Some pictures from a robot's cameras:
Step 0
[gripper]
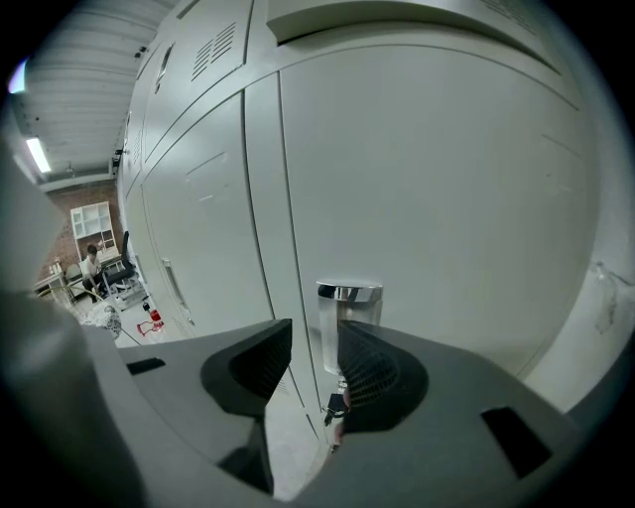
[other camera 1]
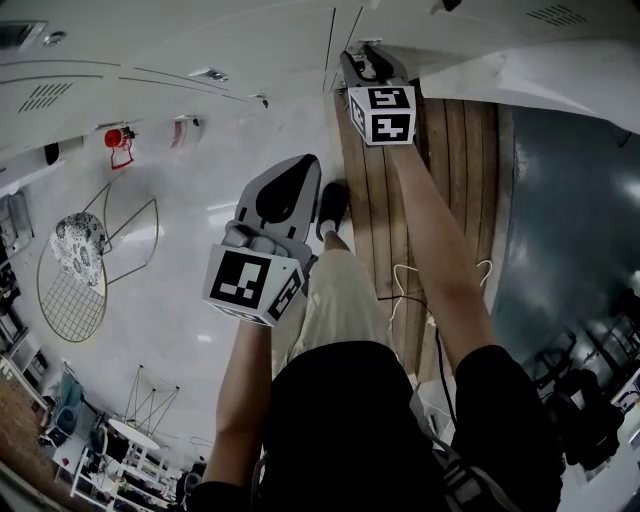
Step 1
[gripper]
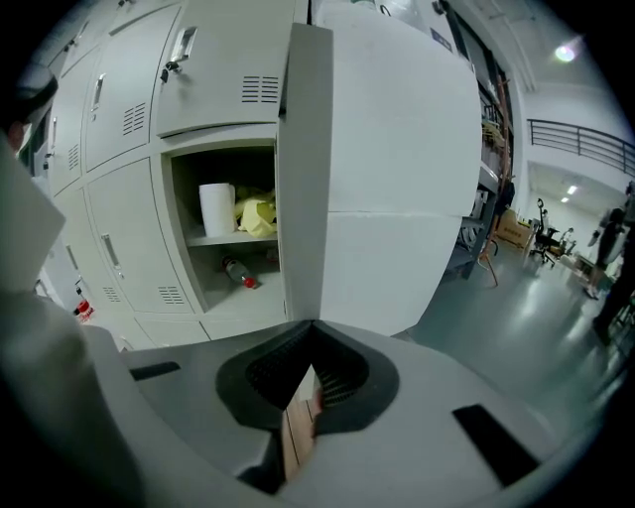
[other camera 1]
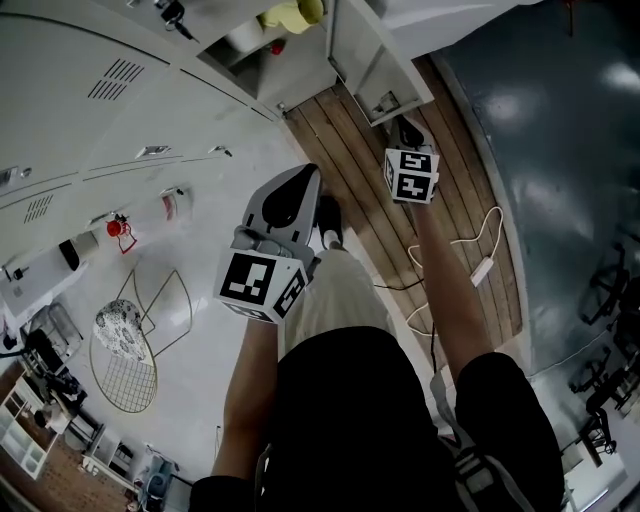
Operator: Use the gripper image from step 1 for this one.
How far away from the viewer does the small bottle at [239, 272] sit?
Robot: 0.507 m
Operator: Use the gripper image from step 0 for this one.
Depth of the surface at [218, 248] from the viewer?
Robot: 0.126 m
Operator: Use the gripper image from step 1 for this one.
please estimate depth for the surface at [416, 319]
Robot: 0.531 m
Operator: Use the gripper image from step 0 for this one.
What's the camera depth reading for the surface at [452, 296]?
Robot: 0.074 m
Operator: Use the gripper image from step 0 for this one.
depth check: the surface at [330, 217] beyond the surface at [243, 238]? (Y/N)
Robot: N
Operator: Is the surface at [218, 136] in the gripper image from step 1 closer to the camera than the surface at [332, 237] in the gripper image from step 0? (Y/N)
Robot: N
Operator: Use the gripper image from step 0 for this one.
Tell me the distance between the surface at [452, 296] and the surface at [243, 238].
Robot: 0.155 m
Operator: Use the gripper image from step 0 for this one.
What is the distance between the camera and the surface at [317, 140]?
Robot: 0.073 m
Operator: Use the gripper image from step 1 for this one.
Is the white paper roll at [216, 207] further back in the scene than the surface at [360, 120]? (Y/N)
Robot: Y
